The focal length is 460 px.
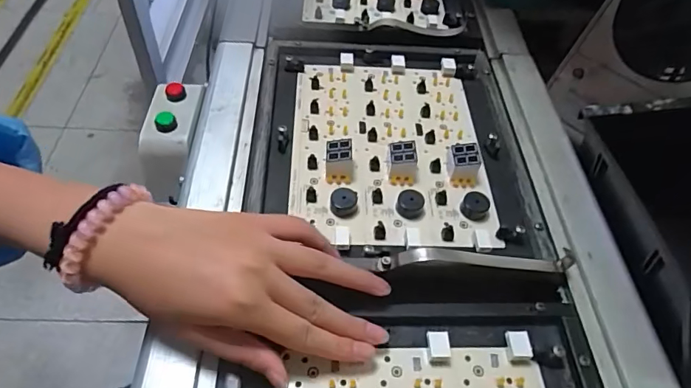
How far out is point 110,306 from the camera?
104.9 centimetres

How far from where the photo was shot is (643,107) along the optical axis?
392 millimetres

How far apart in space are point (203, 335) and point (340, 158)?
0.573ft

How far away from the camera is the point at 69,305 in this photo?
1041 millimetres

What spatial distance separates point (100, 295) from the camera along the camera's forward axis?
104.2 cm

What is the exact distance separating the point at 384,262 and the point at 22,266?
108.2 centimetres

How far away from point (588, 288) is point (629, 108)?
0.17 m

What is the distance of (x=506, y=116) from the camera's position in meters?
0.44

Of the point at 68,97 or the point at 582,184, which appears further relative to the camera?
the point at 68,97

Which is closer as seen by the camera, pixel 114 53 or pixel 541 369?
pixel 541 369

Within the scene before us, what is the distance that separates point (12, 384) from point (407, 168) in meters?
1.02

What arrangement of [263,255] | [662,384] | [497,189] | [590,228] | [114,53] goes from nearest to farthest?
[263,255] < [662,384] < [590,228] < [497,189] < [114,53]

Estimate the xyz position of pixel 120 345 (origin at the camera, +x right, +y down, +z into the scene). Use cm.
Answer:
(-49.7, 33.6, 102.1)

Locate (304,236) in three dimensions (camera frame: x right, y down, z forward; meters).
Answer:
(-0.025, 0.026, 0.287)

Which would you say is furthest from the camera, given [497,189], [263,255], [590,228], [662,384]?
[497,189]

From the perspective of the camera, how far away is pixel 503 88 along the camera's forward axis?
47.0cm

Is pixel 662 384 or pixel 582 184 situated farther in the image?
pixel 582 184

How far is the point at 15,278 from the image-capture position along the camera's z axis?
1.07m

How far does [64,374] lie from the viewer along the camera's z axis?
971 millimetres

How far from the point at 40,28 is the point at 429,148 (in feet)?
5.90

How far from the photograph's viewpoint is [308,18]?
0.52 meters

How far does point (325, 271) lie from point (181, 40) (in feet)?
5.00

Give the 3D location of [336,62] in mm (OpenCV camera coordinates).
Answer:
(-10, -136, 478)
